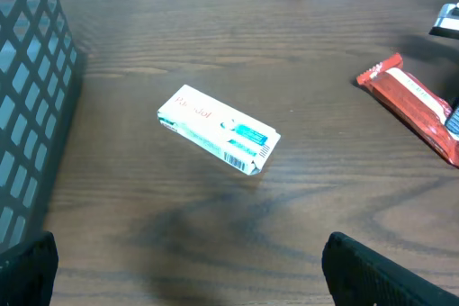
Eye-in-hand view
Figure out whether the white carton located at (238,139) lies left or right of the hand. right
The white carton located at (238,139): how far in front of the fingers, along the direction the hand points? around 202 millimeters
